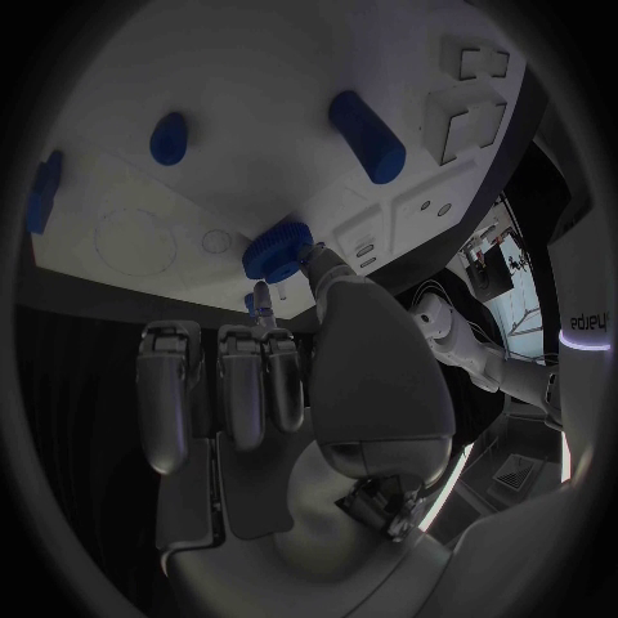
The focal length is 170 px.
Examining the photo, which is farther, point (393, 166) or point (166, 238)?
point (166, 238)

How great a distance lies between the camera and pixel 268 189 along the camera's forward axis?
0.283 ft

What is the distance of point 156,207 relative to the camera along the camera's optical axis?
0.074 m

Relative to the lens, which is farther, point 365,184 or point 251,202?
point 365,184

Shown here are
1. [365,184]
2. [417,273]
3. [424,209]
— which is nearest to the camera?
[365,184]

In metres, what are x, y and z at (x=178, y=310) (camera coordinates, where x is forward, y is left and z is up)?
(0.182, 0.156, -0.003)

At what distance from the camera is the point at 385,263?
0.922ft

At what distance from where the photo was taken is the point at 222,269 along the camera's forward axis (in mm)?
152

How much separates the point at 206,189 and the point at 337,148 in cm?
7.0

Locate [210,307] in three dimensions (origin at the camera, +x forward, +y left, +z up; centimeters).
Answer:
(20.4, 12.1, 0.1)

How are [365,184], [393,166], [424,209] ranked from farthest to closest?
[424,209]
[365,184]
[393,166]

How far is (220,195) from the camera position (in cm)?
7.7

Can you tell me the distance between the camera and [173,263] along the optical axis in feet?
0.380

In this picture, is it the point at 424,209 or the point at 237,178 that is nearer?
the point at 237,178

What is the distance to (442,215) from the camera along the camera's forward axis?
0.181 meters

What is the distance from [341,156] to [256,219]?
0.059 metres

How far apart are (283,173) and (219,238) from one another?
6.8 centimetres

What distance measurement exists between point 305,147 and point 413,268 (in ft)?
1.398

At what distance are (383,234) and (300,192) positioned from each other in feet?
0.431

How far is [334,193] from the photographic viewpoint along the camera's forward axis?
0.122 m

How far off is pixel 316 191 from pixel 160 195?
0.094 m

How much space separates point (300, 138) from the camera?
6.7cm

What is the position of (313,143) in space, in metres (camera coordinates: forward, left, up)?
(0.071, -0.004, 0.065)
